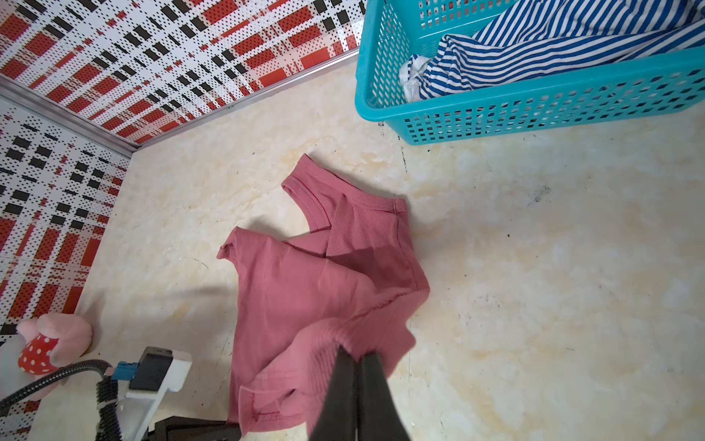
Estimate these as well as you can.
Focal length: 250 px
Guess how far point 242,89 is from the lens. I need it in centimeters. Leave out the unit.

58.3

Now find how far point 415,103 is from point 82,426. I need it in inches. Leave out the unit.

28.0

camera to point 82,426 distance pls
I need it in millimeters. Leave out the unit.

422

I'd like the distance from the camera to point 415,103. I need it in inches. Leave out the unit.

10.1

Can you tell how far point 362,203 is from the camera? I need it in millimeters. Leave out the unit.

349

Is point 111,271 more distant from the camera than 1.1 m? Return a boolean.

False

